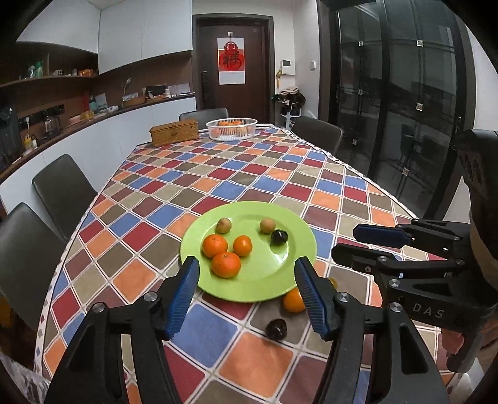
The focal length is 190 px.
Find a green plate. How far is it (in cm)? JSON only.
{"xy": [289, 267], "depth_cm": 27.1}
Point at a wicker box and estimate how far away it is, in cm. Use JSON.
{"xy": [174, 133], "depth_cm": 88.1}
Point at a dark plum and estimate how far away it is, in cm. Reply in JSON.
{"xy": [279, 237], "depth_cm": 30.8}
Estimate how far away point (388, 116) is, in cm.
103.1
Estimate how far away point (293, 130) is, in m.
0.96
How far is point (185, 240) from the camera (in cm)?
31.2
